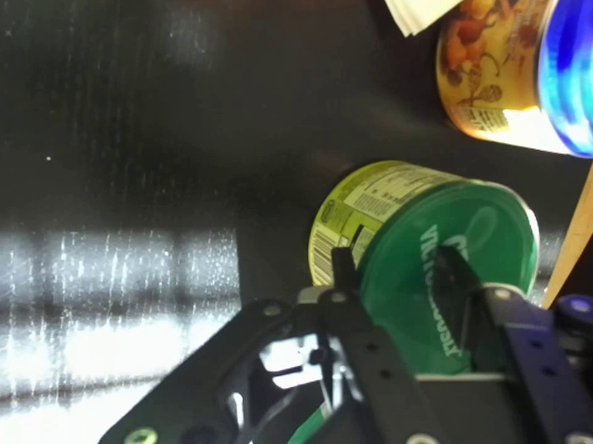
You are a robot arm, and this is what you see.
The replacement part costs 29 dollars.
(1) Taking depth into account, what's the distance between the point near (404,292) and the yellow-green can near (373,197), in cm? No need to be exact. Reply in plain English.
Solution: About 4 cm apart.
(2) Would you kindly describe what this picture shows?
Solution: A black robotic gripper is reaching over a green and yellow-green container lying on a dark, reflective surface, with another container with a blue end at the upper right.
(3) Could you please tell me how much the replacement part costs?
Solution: 29 dollars
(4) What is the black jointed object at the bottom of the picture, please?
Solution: A robotic gripper
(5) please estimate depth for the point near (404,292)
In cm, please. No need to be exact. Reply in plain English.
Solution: Roughly 16 cm.
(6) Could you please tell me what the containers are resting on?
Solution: A dark, shiny surface
